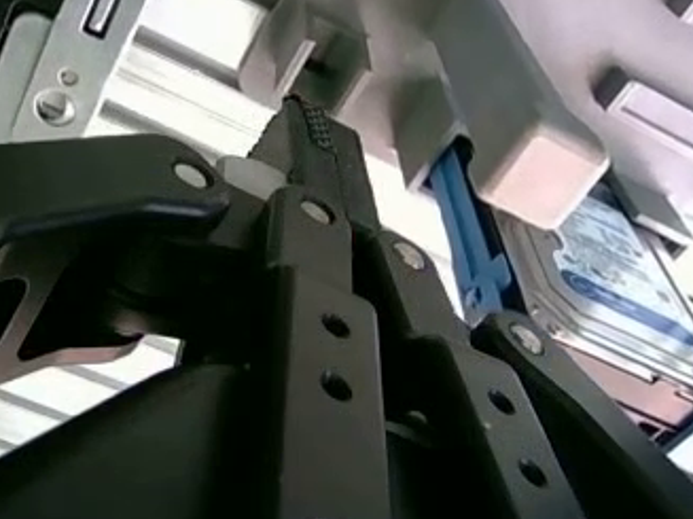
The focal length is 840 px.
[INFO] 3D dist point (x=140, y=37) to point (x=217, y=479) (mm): 311
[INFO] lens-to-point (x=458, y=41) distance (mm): 324
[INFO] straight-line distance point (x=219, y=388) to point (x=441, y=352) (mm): 29
